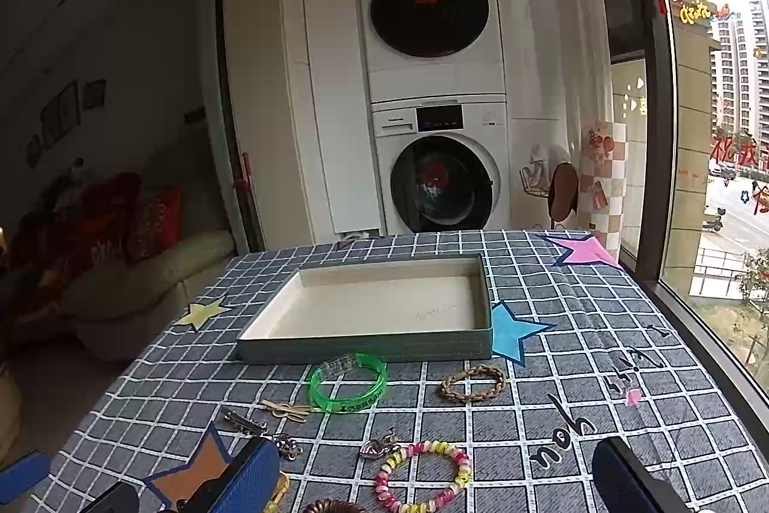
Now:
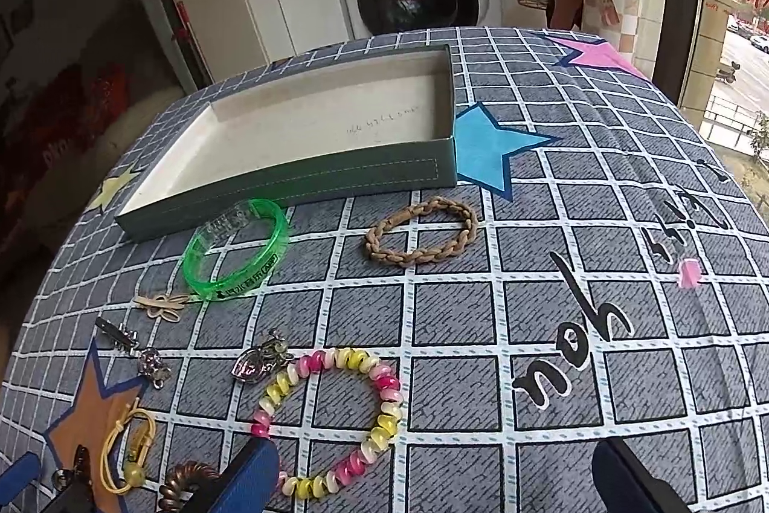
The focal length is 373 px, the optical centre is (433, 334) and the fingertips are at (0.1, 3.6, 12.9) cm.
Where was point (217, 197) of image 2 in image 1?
[326, 347]
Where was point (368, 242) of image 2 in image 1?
[443, 388]
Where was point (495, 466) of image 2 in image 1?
[522, 496]
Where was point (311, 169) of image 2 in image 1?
[398, 340]
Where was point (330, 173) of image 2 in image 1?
[411, 344]
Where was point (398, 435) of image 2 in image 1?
[468, 483]
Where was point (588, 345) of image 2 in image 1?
[570, 438]
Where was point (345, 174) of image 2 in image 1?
[422, 347]
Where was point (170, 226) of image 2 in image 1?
[282, 359]
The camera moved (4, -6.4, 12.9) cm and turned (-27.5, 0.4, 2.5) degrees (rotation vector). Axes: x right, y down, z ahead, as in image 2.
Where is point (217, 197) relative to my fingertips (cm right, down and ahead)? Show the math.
Match in image 1: (326, 347)
Lens distortion: too large to triangulate
Depth ~ 21.4 cm
Right of the camera ~ -15.0 cm
Down from the camera ~ -9.5 cm
From the fingertips = (right, down, depth) - fingertips = (-15.0, -9.5, 21.4) - (0.1, 3.6, 12.9) = (-15.1, -13.1, 8.5) cm
Would closing now pinch that exact spot? no
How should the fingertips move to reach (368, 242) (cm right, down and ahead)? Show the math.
Match in image 1: (443, 388)
Lens distortion: small
Corrected for the turn = (443, 388) rotated by (27.5, -0.4, -2.5) degrees = (439, 203)
Parallax in x = 439 - 368 = 71 px
Pixels from centre = 439 - 433 = 6 px
Depth = (focal length * move right - pixels from centre * move ahead) / parallax = (373 * 4 - 6 * 12.9) / 71 = (1492 - 77.4) / 71 = 1414.6 / 71 = 19.9 cm
Right of the camera ~ -3.6 cm
Down from the camera ~ -5.1 cm
From the fingertips = (right, down, depth) - fingertips = (-3.6, -5.1, 19.9) - (0.1, 3.6, 12.9) = (-3.7, -8.7, 7.0) cm
Would closing now pinch that exact spot? no
